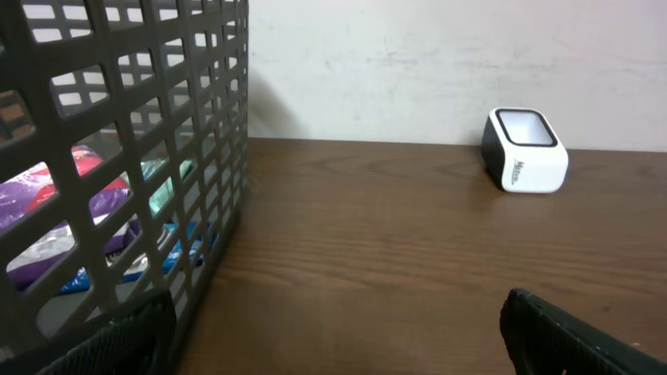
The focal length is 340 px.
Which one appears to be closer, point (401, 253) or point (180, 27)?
point (180, 27)

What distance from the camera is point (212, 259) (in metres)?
0.31

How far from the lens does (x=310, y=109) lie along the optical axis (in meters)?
0.57

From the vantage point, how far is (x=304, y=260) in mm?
348

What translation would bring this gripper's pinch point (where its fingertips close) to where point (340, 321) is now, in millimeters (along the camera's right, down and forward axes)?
(4, 79, 192)

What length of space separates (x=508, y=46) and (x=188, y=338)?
1.868 feet

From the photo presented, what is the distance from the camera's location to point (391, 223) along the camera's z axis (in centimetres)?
40.5

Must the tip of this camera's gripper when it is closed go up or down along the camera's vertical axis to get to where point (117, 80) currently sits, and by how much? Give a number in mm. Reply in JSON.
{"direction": "up", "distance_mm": 77}

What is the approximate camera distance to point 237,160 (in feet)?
1.13

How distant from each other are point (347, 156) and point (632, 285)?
380 mm

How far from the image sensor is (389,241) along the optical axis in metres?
0.38

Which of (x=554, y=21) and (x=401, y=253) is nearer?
(x=401, y=253)

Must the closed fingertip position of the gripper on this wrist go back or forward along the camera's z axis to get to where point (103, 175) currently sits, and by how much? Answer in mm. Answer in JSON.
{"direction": "forward", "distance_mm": 40}

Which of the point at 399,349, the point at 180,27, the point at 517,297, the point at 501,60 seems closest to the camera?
the point at 517,297

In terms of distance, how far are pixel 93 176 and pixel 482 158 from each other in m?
0.55

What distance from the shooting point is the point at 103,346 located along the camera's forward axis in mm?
69

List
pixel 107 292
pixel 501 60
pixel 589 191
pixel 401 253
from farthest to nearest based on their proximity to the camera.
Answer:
pixel 501 60 → pixel 589 191 → pixel 401 253 → pixel 107 292

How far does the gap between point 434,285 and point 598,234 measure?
230 mm

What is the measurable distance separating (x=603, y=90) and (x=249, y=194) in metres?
0.59

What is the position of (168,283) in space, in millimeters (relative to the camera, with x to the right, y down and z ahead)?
(-107, 61, 214)

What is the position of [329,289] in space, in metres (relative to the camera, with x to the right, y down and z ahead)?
(-0.006, 0.094, 0.317)

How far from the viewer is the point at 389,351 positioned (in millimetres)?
264

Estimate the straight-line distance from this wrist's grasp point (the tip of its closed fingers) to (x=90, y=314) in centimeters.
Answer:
11.0

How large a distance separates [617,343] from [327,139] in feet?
1.81

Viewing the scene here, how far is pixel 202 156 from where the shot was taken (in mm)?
245

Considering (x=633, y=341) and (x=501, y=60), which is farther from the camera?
(x=501, y=60)

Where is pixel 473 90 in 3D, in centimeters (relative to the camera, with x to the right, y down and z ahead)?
(22.4, -16.1, 55.3)
